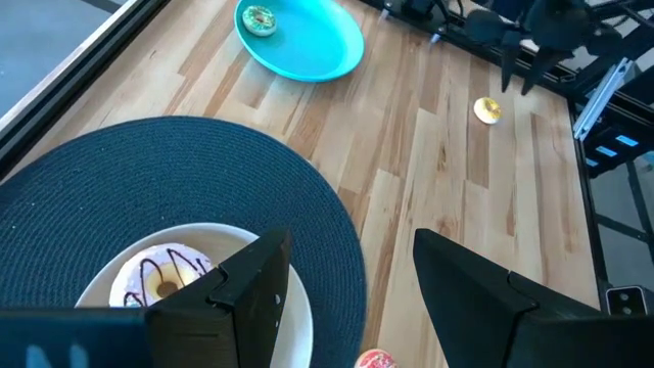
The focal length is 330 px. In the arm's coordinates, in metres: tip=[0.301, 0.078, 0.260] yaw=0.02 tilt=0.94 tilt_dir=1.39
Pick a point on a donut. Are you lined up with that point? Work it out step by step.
Donut: pixel (167, 266)
Where the gripper would land if lowered straight down: (271, 346)
Error right in the picture ≈ -0.103 m
Error up in the picture ≈ 0.056 m
Picture right, in the arm's axes = (cos(yaw), sin(yaw)) = (cos(0.02), sin(0.02)) = (1.000, 0.020)
Picture up, in the arm's axes = (-sin(yaw), cos(yaw)) = (-0.020, 1.000)
Move = error right * picture right + error up * picture up = -0.103 * (1.000, 0.020) + 0.056 * (-0.020, 1.000) = (-0.104, 0.054) m
Target = tip + move = (0.301, 0.078) + (-0.104, 0.054) = (0.197, 0.132) m
Length of the move = sqrt((-0.104)^2 + 0.054^2) = 0.117 m
Lined up (within 0.02 m)? 0.117 >= 0.02, so no
